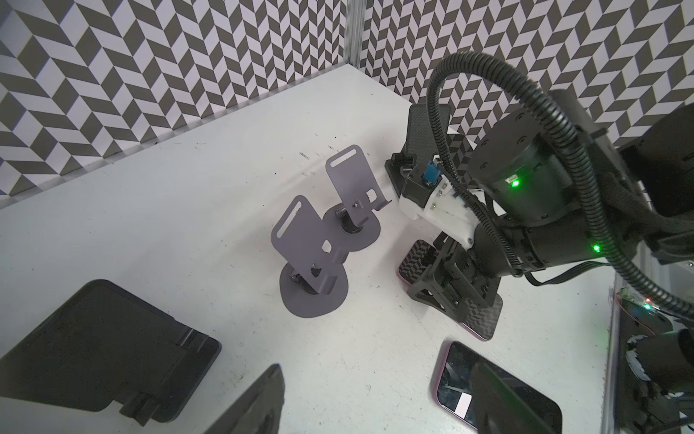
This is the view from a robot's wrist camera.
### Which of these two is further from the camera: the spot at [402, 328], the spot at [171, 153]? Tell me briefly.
It's the spot at [171, 153].

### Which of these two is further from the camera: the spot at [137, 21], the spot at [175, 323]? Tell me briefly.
It's the spot at [137, 21].

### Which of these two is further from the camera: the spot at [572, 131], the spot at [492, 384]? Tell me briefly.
It's the spot at [572, 131].

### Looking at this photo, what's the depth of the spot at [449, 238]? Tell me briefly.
Roughly 0.263 metres from the viewpoint.

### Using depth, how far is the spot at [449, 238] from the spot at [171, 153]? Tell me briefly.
~0.422 metres

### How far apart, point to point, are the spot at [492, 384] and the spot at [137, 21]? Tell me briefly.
Somewhere around 0.522 metres.

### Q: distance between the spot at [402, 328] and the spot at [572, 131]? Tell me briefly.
About 0.246 metres, straight-line.

